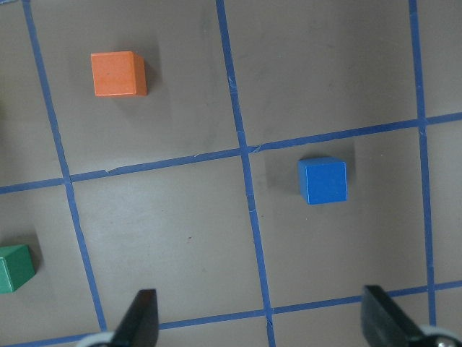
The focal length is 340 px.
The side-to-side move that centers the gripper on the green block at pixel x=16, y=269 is 0.30 metres to the left.
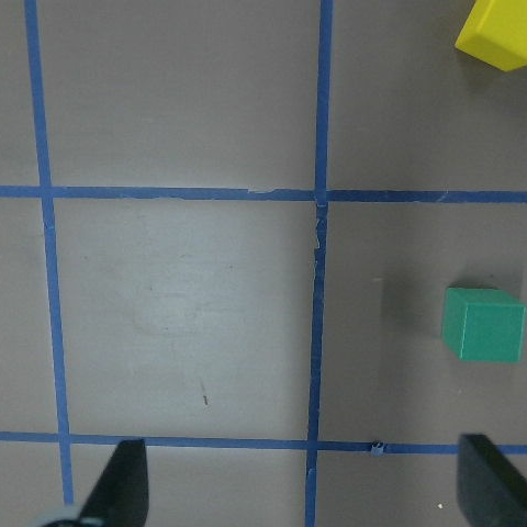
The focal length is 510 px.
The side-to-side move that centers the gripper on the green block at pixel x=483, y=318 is 0.16 metres to the right.
